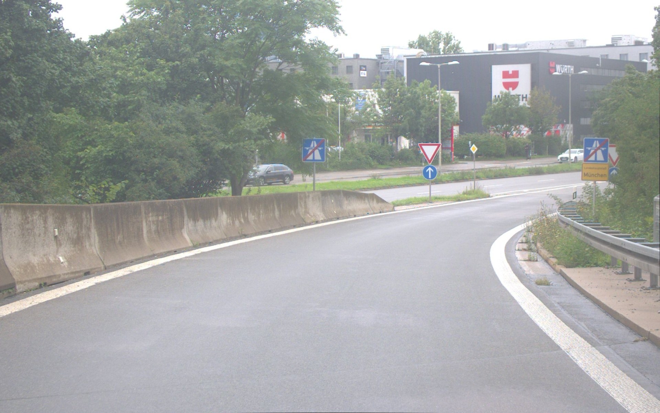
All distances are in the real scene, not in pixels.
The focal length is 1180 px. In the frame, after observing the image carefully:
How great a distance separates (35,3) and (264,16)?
800 inches

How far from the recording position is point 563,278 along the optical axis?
18.0m

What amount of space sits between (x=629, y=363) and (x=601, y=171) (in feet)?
101

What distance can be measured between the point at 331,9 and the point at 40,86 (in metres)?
20.7

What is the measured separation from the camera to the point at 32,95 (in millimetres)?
18536

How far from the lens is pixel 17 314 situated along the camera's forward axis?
12.3m

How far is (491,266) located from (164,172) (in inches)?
548

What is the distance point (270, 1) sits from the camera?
37601mm

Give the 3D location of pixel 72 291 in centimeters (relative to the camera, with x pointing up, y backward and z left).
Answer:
(-110, -1463, 318)

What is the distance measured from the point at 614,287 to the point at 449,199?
39680 millimetres

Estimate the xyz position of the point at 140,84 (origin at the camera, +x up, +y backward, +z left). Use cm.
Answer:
(339, -3424, 546)

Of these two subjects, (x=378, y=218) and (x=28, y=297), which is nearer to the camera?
(x=28, y=297)

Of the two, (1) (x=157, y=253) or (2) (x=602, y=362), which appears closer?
(2) (x=602, y=362)

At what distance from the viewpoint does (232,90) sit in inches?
1446

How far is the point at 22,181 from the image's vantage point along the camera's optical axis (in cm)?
1831

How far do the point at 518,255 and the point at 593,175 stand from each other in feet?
56.3

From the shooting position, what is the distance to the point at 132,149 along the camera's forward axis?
32.0 meters

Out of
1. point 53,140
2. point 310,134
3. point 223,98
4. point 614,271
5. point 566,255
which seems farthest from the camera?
point 310,134

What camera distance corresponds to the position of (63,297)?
550 inches

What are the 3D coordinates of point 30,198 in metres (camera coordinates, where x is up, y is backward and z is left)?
(0.07, -17.60, 4.44)

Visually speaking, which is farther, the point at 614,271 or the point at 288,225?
the point at 288,225

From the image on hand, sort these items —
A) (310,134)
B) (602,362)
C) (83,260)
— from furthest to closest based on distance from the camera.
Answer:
1. (310,134)
2. (83,260)
3. (602,362)

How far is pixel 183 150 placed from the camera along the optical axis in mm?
32766
